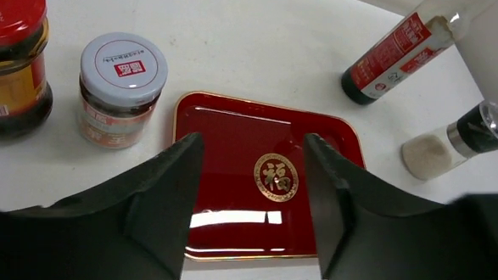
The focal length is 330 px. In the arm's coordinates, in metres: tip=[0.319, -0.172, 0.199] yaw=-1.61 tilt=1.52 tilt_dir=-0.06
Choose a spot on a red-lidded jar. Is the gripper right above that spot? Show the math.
Red-lidded jar: pixel (13, 58)
Spot straight below the gripper: (157, 237)
Error right in the picture ≈ -0.123 m
Error up in the picture ≈ 0.062 m
Picture right, in the arm's axes = (cos(yaw), sin(yaw)) = (cos(-1.61), sin(-1.61)) = (-0.039, -0.999)
Picture up, in the arm's axes = (-sin(yaw), cos(yaw)) = (0.999, -0.039)
Move = error right × picture right + error up × picture up = -0.123 × (-0.039, -0.999) + 0.062 × (0.999, -0.039) = (0.067, 0.120) m
Goal = tip + move = (0.319, -0.172) + (0.067, 0.120) = (0.386, -0.052) m
Length of the move = √(0.067² + 0.120²) = 0.137 m
Lined up (within 0.02 m)? 0.137 ≥ 0.02, so no
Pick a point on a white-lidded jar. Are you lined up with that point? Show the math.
White-lidded jar: pixel (120, 91)
Spot straight below the gripper: (157, 237)
Error right in the picture ≈ -0.061 m
Error up in the picture ≈ 0.071 m
Picture right, in the arm's axes = (cos(yaw), sin(yaw)) = (cos(-1.61), sin(-1.61)) = (-0.039, -0.999)
Picture up, in the arm's axes = (-sin(yaw), cos(yaw)) = (0.999, -0.039)
Move = error right × picture right + error up × picture up = -0.061 × (-0.039, -0.999) + 0.071 × (0.999, -0.039) = (0.073, 0.058) m
Goal = tip + move = (0.319, -0.172) + (0.073, 0.058) = (0.392, -0.114) m
Length of the move = √(0.073² + 0.058²) = 0.093 m
Lined up (within 0.02 m)? 0.093 ≥ 0.02, so no
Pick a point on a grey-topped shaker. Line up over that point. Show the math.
Grey-topped shaker: pixel (459, 142)
Spot straight below the gripper: (157, 237)
Error right in the picture ≈ 0.333 m
Error up in the picture ≈ 0.133 m
Picture right, in the arm's axes = (cos(yaw), sin(yaw)) = (cos(-1.61), sin(-1.61)) = (-0.039, -0.999)
Picture up, in the arm's axes = (-sin(yaw), cos(yaw)) = (0.999, -0.039)
Move = error right × picture right + error up × picture up = 0.333 × (-0.039, -0.999) + 0.133 × (0.999, -0.039) = (0.120, -0.338) m
Goal = tip + move = (0.319, -0.172) + (0.120, -0.338) = (0.439, -0.510) m
Length of the move = √(0.120² + (-0.338)²) = 0.359 m
Lined up to begin with (within 0.02 m)? 0.359 ≥ 0.02, so no
